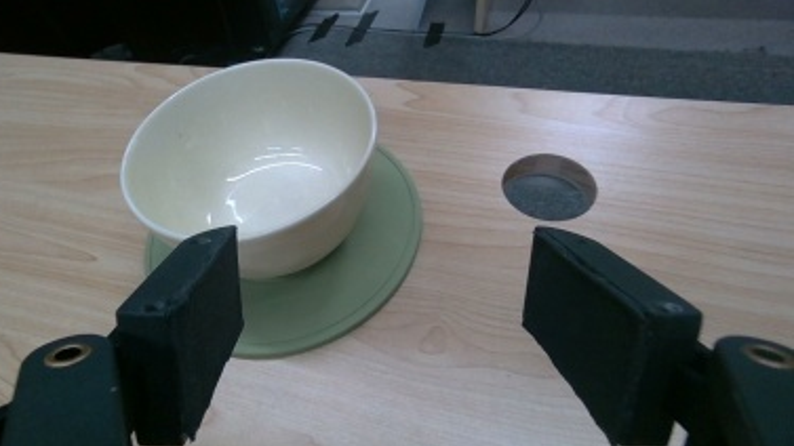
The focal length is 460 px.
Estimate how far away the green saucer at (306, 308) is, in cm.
24.6
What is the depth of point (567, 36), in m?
1.38
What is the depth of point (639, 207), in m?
0.24
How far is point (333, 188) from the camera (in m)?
0.26
